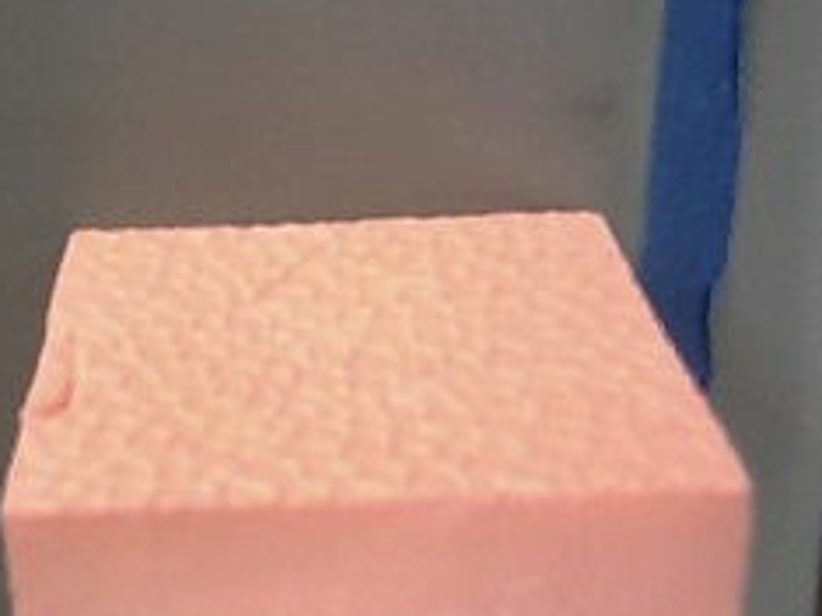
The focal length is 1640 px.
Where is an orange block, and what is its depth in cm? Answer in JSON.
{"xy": [379, 498], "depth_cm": 13.1}
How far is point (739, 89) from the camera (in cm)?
18.0
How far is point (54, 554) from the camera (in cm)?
13.3
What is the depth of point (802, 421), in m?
0.19
